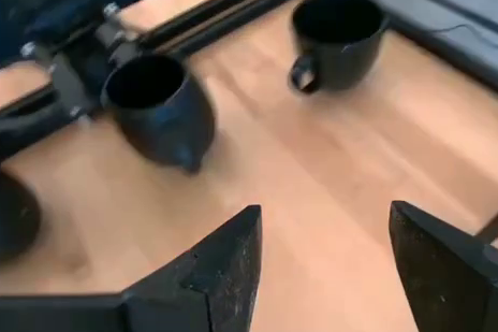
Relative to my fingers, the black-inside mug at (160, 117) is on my left.
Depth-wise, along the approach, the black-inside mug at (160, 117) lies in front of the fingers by 0.224 metres.
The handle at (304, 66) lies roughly 0.317 metres from the fingertips.
